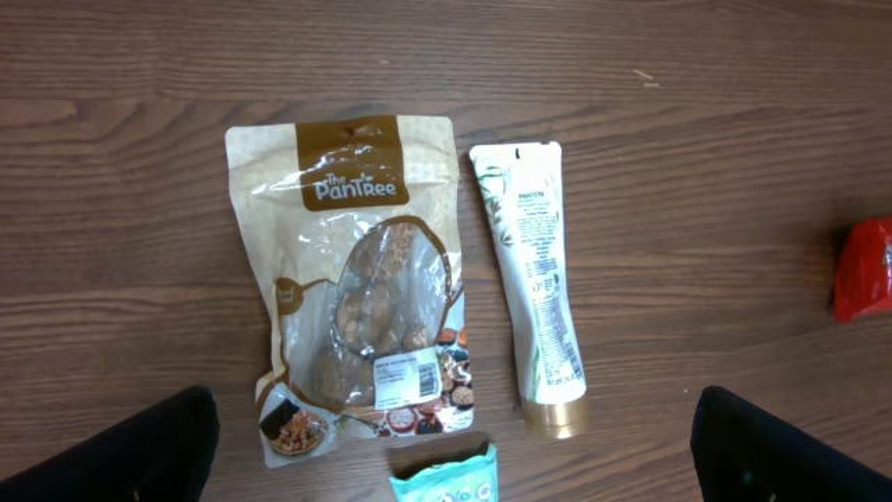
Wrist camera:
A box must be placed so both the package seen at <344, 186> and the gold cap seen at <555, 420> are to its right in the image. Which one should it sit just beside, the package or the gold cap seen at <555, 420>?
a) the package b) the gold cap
a) the package
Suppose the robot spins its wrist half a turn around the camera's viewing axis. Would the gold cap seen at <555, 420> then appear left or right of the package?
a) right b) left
b) left
